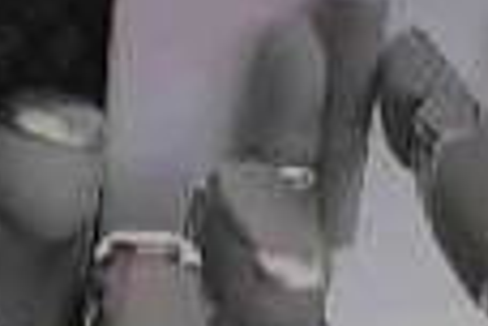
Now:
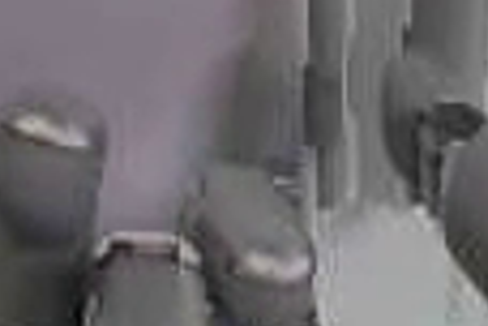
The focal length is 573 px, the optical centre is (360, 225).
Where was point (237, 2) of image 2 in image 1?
out of view
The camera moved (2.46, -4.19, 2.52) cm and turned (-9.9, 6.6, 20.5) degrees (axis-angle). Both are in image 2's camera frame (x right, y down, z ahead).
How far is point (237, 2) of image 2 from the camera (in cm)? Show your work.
Match in image 1: out of view, so can't triangulate
Depth by eye ≈ 12.4 cm
